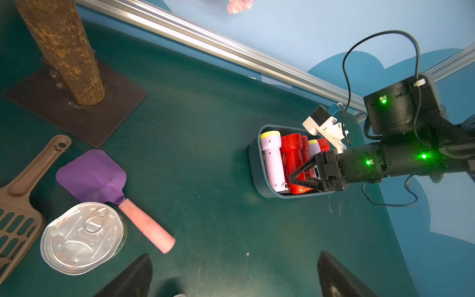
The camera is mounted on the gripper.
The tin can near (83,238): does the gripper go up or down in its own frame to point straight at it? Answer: Down
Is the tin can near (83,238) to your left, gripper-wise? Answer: Yes
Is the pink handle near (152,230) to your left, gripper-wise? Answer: Yes
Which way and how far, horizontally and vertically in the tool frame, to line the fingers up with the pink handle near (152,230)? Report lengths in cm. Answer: Left 12.8 cm and down 12.3 cm
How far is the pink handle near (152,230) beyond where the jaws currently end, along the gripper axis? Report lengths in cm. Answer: 12.1 cm
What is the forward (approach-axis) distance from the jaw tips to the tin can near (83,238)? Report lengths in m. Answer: 0.074 m
